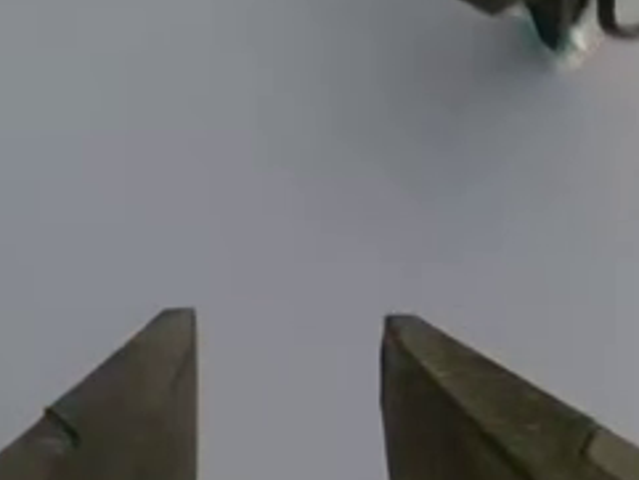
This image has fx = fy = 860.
point <295, 285> z-depth:
38.7 cm
further back: point <446, 232> or point <353, 404>:
point <446, 232>
range to point <83, 171>:
37.4 cm
camera-to-point <502, 141> distance:
48.2 cm
direct distance point <332, 255>–point <446, 232>:
6.6 cm
closer one (point <332, 255>, point <584, 192>):
point <332, 255>
